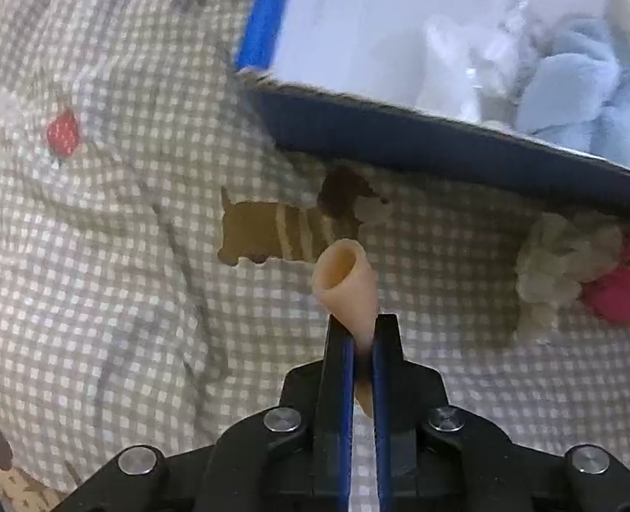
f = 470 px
Question: The surface at column 220, row 259: less than 30 cm from camera?
Answer: yes

Question: If you measured straight from the surface at column 220, row 259 to the surface at column 420, row 58 with a ruler, what would you get? (in cm) Leave out the unit.
Answer: 12.9

Question: How far is the surface at column 48, row 40 away from the surface at column 322, row 55? (in cm) Leave out the unit.
Answer: 15.1

Question: Where along the depth axis is the surface at column 322, row 55, counting from the camera? (in cm) Leave out the unit.
Answer: 20.3

